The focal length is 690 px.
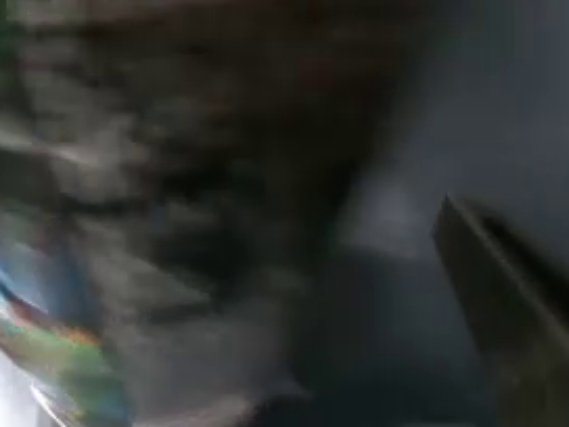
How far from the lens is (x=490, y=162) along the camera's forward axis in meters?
0.243

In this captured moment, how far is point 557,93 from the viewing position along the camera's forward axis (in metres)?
0.263

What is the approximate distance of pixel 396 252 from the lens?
0.722 feet

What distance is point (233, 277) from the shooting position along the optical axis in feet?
0.317

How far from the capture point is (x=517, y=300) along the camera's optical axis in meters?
0.104

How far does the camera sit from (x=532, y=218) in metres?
0.234

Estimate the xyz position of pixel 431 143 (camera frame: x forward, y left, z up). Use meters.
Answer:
(0.245, -0.047, 0.023)

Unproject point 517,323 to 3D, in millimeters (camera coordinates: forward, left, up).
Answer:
(104, -32, -15)

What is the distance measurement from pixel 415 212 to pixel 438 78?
5.5 cm

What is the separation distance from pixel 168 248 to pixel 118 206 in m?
0.011

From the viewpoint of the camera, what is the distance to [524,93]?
261 millimetres

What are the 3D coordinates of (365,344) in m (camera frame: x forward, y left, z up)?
(0.204, -0.022, -0.037)

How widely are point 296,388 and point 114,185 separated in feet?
0.422

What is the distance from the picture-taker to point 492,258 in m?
0.110

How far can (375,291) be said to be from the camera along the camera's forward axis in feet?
0.698
